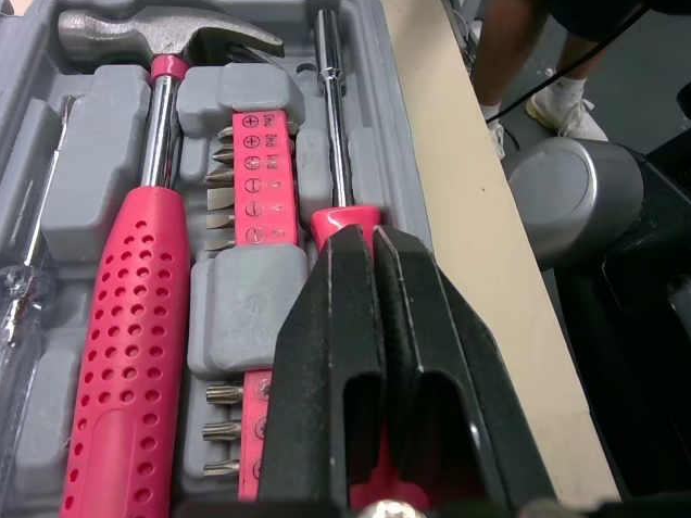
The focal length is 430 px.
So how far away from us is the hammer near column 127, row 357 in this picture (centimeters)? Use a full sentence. From the lens, the hammer near column 127, row 357 is about 8.7 centimeters away.
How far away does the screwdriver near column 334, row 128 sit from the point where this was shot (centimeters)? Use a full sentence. In this image, the depth of the screwdriver near column 334, row 128 is roughly 12.3 centimeters.
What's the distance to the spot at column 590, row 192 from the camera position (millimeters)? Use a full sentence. The camera is separated from the spot at column 590, row 192 by 262 millimeters.
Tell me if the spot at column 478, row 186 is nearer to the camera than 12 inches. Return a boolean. True
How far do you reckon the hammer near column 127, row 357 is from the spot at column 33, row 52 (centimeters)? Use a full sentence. The 3D distance between the hammer near column 127, row 357 and the spot at column 33, row 52 comes to 10.4 centimeters.
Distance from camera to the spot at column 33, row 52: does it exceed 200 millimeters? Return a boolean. False
